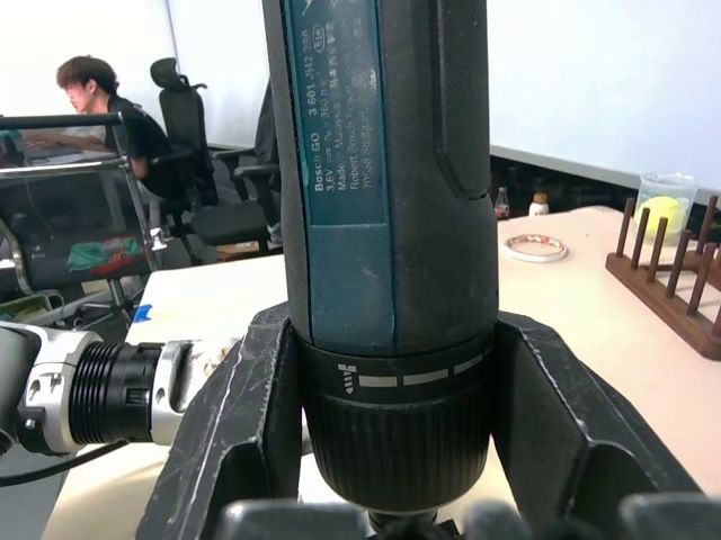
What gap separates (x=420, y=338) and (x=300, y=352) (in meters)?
0.022

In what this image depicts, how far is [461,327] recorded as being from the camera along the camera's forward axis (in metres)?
0.072

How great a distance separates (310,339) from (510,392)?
0.121 ft

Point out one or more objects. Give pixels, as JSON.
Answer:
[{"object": "person", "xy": [100, 91]}]

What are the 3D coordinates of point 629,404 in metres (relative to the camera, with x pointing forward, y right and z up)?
(0.062, 0.038, -0.020)

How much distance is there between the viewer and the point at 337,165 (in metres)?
0.067

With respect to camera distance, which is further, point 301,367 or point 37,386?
point 37,386

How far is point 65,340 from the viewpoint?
25.7 cm

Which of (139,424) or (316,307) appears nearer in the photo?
(316,307)

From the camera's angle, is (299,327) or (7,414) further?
(7,414)

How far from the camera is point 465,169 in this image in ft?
0.225

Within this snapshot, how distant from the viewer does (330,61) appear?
0.212 feet

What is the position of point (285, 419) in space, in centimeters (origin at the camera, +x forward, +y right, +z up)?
(6.7, -1.2, -2.3)

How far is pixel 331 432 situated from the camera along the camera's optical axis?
7.9 cm

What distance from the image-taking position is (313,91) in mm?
66

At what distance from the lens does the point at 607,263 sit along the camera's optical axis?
60.7 centimetres

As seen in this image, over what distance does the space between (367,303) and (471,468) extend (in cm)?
4.0
